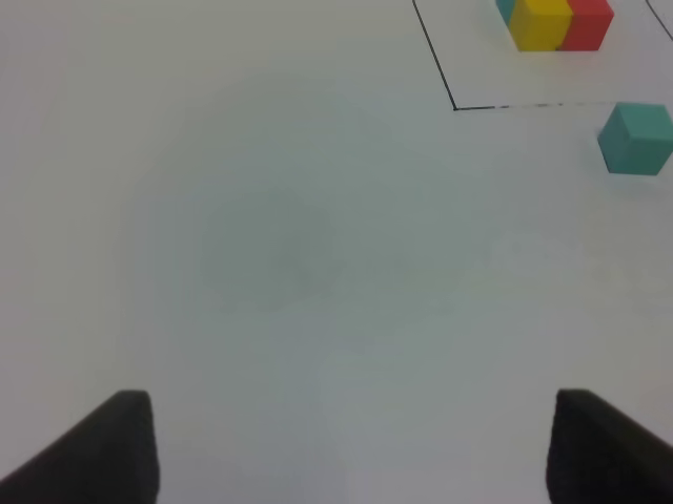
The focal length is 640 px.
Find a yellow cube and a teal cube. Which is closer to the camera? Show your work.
Yellow cube: at (541, 21), depth ≈ 55.2 cm
Teal cube: at (636, 135), depth ≈ 46.3 cm
Comparison: 46.3 < 55.2
Answer: teal cube
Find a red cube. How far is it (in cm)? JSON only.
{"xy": [592, 15], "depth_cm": 55.0}
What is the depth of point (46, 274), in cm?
40.3
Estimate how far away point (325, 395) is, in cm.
36.6
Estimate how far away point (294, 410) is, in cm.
36.0
